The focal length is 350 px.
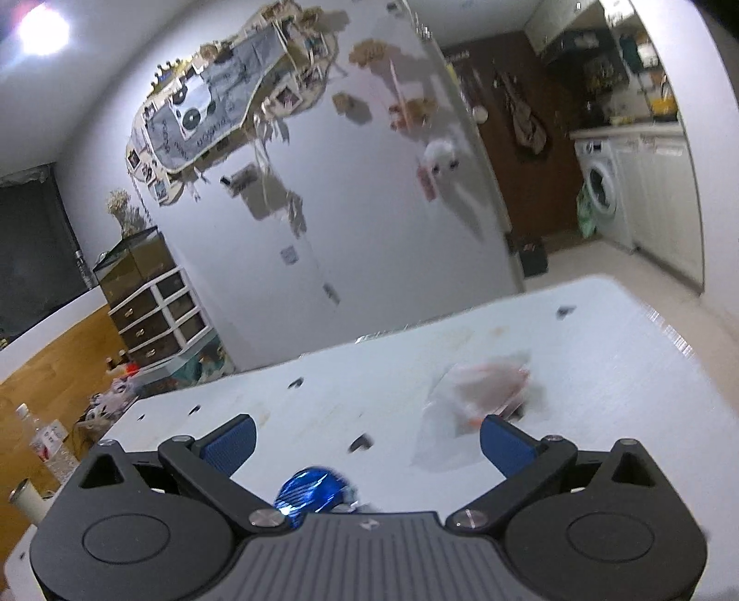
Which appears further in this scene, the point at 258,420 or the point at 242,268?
the point at 242,268

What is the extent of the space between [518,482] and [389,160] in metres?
0.995

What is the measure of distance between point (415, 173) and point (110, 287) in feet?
4.010

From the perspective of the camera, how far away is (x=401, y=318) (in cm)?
114.6

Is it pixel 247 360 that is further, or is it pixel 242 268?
pixel 247 360

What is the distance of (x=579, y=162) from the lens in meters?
2.145

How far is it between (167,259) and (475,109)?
263.0 cm

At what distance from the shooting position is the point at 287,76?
31.89 inches

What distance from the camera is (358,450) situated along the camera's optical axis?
0.356 meters

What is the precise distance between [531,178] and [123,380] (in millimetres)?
3206

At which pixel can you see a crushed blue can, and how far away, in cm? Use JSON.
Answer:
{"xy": [314, 492], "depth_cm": 24.6}

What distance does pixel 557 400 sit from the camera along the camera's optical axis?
29.2 cm

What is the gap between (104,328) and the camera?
4.267ft

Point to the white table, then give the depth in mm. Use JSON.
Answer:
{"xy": [369, 384], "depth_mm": 467}

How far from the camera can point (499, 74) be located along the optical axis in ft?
7.102

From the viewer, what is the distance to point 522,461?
101 millimetres

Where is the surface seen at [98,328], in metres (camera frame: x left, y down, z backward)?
(1.288, -0.043, -1.270)

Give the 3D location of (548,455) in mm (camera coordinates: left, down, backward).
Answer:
(-50, 33, -83)

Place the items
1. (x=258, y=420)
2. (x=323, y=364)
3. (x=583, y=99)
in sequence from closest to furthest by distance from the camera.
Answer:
(x=258, y=420) → (x=323, y=364) → (x=583, y=99)
